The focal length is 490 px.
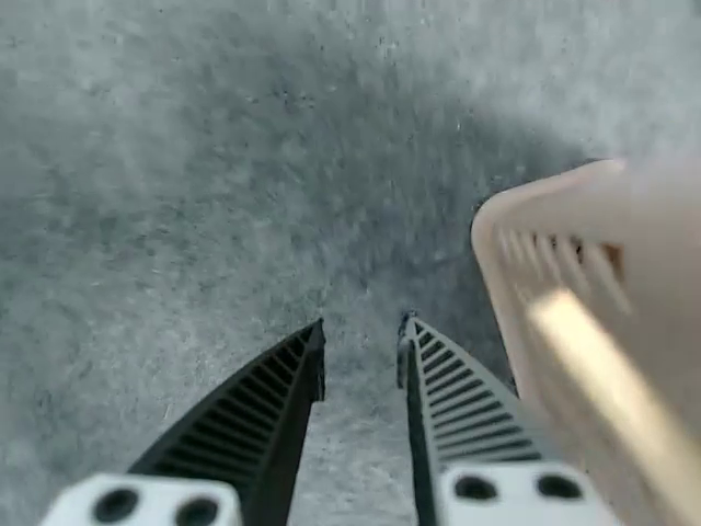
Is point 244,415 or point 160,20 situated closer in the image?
point 244,415

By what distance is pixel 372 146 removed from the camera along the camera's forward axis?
19.6 cm

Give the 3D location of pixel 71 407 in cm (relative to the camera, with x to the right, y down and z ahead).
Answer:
(-12.2, 6.3, 21.9)

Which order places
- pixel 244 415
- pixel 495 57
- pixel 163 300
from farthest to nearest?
1. pixel 163 300
2. pixel 495 57
3. pixel 244 415

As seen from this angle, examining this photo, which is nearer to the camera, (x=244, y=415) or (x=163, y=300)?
(x=244, y=415)

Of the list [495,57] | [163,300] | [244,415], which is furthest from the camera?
[163,300]

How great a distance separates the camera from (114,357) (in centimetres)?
21.4

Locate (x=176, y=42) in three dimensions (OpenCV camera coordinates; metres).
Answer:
(-0.068, -0.088, 0.198)

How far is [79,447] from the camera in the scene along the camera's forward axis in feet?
0.72

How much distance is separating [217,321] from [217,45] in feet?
0.36

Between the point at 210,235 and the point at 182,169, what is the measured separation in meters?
0.03

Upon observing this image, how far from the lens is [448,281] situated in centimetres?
19.8

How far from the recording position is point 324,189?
19.9 cm

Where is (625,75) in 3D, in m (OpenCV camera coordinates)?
(0.104, -0.070, 0.186)

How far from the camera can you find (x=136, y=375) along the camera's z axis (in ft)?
0.70

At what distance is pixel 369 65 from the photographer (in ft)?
0.63

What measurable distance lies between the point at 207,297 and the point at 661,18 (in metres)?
0.20

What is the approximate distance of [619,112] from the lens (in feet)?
0.61

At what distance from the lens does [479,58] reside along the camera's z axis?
18.9 centimetres

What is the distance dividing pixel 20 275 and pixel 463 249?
188 millimetres

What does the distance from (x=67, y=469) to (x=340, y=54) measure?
0.21 m

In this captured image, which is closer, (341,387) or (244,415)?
(244,415)

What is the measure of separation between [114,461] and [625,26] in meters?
0.27
